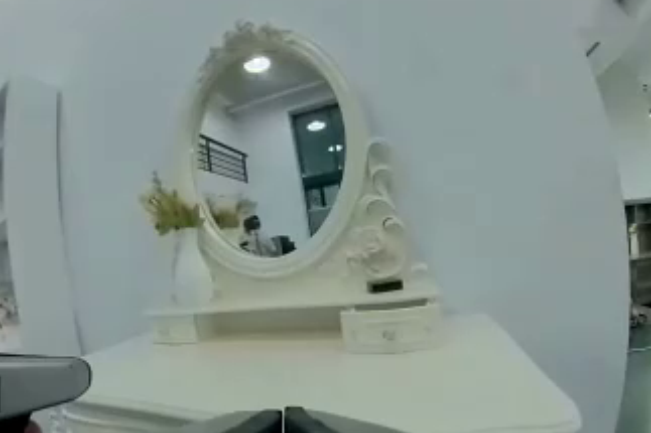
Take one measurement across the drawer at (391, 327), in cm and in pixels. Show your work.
True span ≈ 17.0 cm
Endpoints: (341, 333), (439, 323)
Span in the image = √((439 − 341)² + (333 − 323)²) = 99 px
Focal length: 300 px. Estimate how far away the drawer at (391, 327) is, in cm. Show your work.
Depth = focal length × true span / span in the image = 300 × 17.0 / 99 = 51.5 cm
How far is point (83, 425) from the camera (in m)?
0.48
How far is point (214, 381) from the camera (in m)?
0.48
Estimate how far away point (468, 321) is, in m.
0.58
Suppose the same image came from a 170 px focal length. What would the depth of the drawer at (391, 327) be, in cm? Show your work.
Depth = focal length × true span / span in the image = 170 × 17.0 / 99 = 29.2 cm
